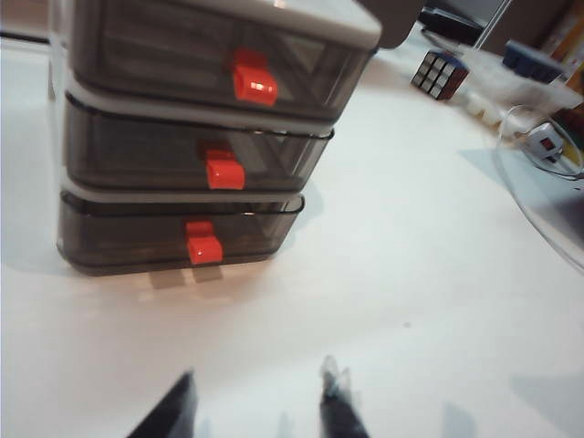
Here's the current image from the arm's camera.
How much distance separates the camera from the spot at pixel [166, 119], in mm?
184mm.
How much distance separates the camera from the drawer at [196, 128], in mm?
193mm.
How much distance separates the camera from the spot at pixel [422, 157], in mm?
506mm.
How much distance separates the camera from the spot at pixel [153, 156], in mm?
194mm.
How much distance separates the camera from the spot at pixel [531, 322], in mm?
345mm.
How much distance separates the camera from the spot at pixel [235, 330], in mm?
233mm.
